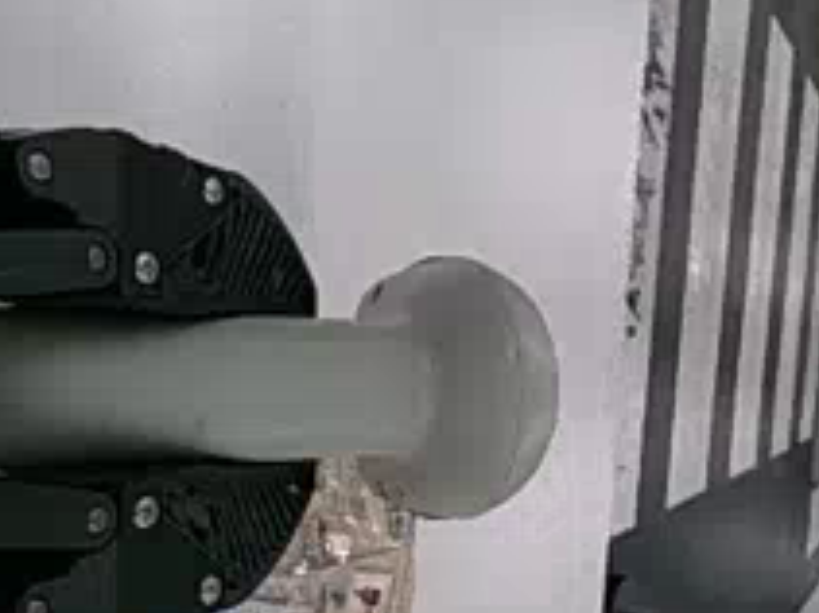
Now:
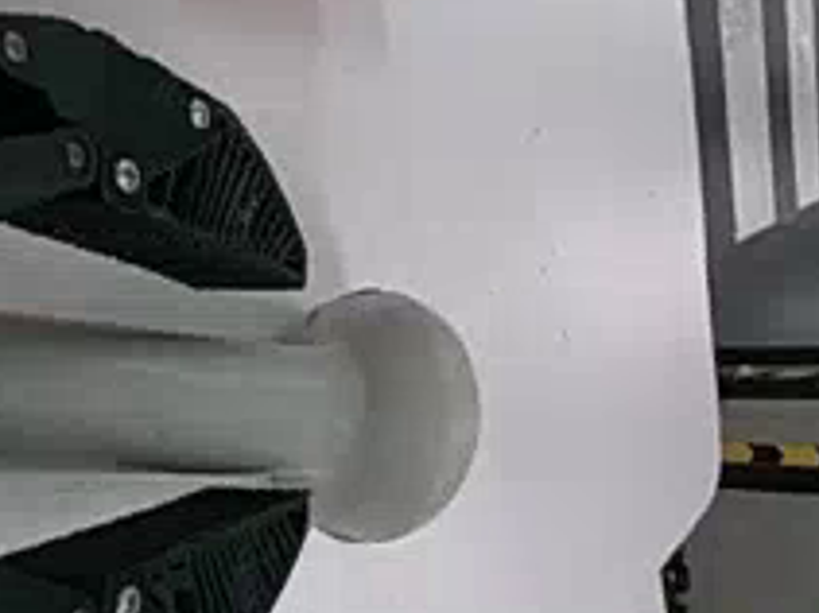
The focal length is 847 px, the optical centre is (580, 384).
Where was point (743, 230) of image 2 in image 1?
[674, 498]
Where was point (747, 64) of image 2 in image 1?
[701, 347]
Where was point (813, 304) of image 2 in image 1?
[730, 566]
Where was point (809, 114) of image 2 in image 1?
[752, 390]
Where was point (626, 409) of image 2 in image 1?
out of view
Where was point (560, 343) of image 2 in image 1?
out of view
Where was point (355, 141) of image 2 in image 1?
out of view
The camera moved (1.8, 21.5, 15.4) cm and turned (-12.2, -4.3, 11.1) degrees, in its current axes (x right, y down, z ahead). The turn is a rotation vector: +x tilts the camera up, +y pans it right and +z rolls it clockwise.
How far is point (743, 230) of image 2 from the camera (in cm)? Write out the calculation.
Same point in image 1: (674, 498)
Lens distortion: small
Without the rotation = (674, 498) rotated by (12.2, 4.3, -11.1) degrees = (741, 292)
Disparity in y = 292 - 230 = 62 px
Pixels from centre = 292 - 384 = -92 px
Depth = (focal length × move down - pixels from centre × move ahead) / disparity = (847 × 21.5 - (-92) × 15.4) / 62 = (18210.5 - (-1416.8)) / 62 = 19627.3 / 62 = 316.6 cm
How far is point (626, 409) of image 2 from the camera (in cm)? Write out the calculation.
Same point in image 1: out of view, so can't triangulate
Depth by eye ≈ 48.3 cm
